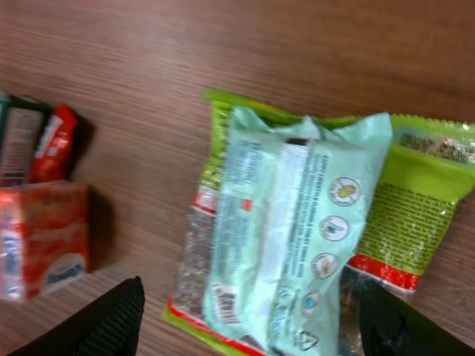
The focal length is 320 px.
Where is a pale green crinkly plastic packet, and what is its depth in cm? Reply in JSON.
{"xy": [303, 168], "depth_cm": 14.2}
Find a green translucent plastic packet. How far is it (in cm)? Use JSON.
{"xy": [443, 152], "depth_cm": 15.1}
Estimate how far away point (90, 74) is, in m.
0.233
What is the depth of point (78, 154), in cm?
24.4
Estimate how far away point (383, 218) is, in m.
0.161
